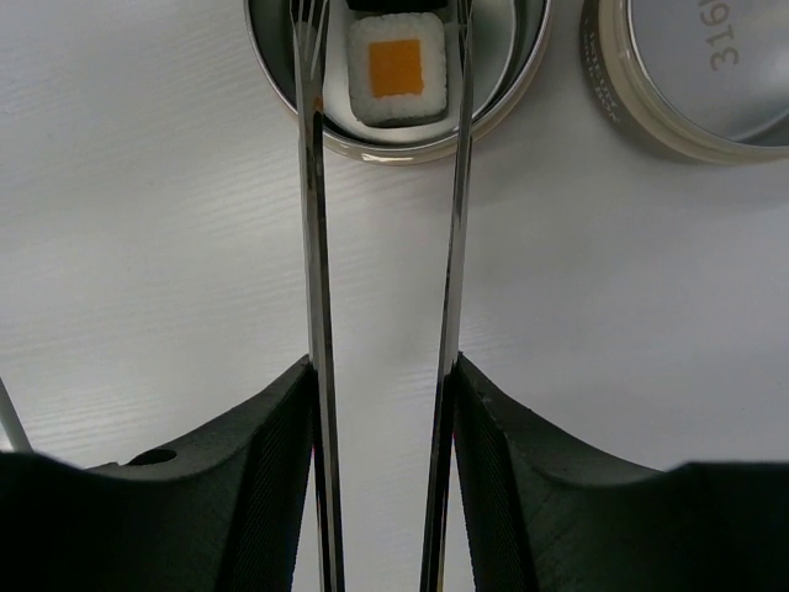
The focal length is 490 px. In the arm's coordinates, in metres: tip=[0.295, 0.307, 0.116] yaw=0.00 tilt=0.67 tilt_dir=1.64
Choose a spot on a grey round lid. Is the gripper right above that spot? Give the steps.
Grey round lid: pixel (713, 56)
Where the gripper would land: (395, 298)
Error right in the image ≈ 0.137 m
Error up in the image ≈ 0.112 m
Image right, in the arm's axes = (cos(yaw), sin(yaw)) = (cos(0.00), sin(0.00)) = (1.000, 0.000)
Image up, in the arm's axes = (-sin(yaw), cos(yaw)) = (0.000, 1.000)
Move = error right · image right + error up · image up = 0.137 · (1.000, 0.000) + 0.112 · (0.000, 1.000) = (0.137, 0.112) m
Goal = tip + move = (0.295, 0.307) + (0.137, 0.112) = (0.432, 0.419) m
Distance to move = √(0.137² + 0.112²) = 0.177 m
Lined up (within 0.02 m)? 0.177 ≥ 0.02, so no
